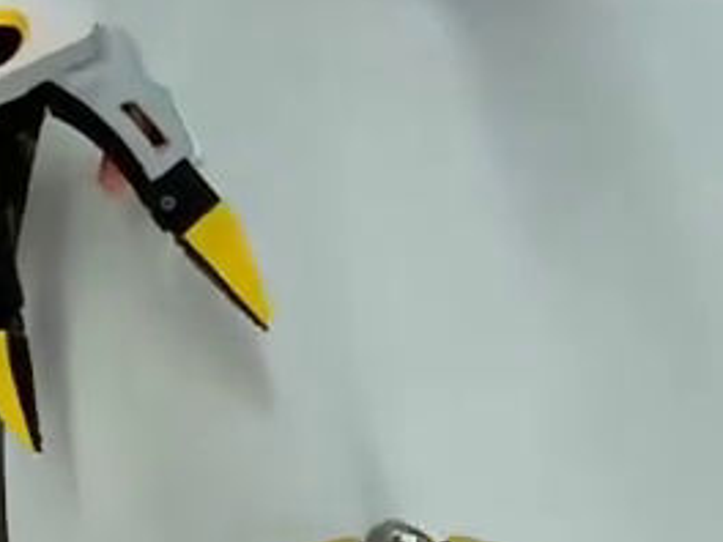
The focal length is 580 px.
Q1. I'm wondering how far the point at <398, 47> is from the point at <592, 88>.
[A] 14.6 cm
[B] 6.1 cm
[C] 9.4 cm
A1. A

Q2. How much distance separates the camera from the point at <1, 321>?
[A] 18.1 cm
[B] 36.7 cm
A2. A

Q3. What's the range from the camera to the point at <592, 88>?
[A] 9.3 cm
[B] 24.2 cm
[C] 15.0 cm
[D] 39.0 cm
A3. D

Q4. From this vantage point, how far off is the point at <223, 255>?
[A] 43.4 cm
[B] 190.1 cm
[C] 90.9 cm
[D] 20.7 cm
A4. D

